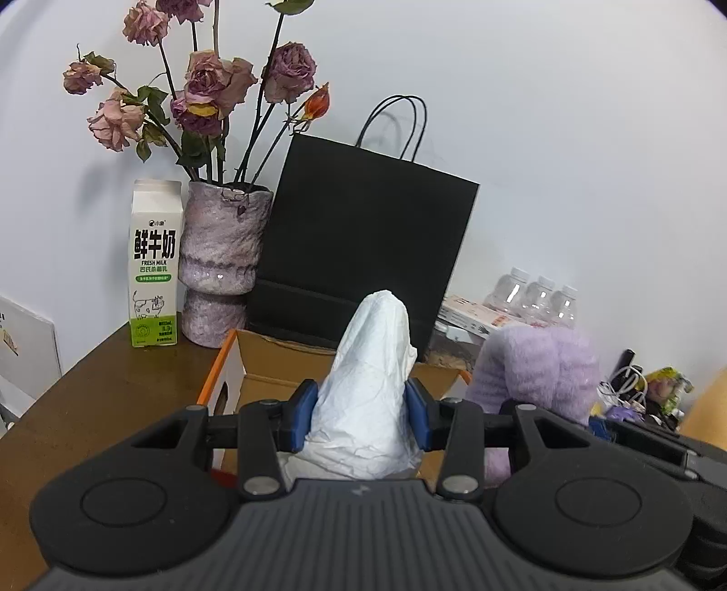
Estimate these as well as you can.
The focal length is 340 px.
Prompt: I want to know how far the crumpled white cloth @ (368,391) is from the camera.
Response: 5.1in

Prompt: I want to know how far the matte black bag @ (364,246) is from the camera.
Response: 17.3in

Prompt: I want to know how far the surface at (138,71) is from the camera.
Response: 16.5in

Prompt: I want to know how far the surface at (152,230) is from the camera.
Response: 14.7in

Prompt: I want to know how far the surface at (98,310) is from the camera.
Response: 22.7in

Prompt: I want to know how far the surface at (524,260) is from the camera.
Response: 22.2in

